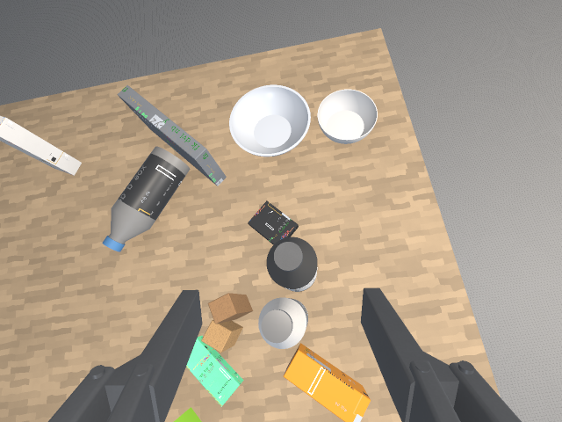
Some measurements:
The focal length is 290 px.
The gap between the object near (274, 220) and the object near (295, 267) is 13 millimeters.
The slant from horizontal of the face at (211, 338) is 0°.
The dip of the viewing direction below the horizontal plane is 72°.
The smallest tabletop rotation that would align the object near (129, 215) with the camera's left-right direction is 61°.
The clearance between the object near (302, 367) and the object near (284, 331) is 10 millimeters.
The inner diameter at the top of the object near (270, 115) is 133 millimeters.
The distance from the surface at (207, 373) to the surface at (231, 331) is 82 millimeters.
